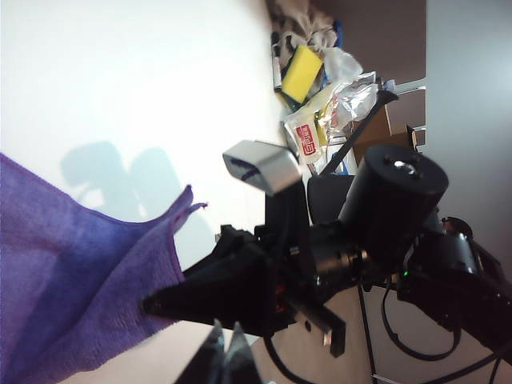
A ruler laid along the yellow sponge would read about 10.5 cm.
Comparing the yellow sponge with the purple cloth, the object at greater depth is the yellow sponge.
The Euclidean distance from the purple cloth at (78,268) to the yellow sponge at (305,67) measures 66.2 cm.
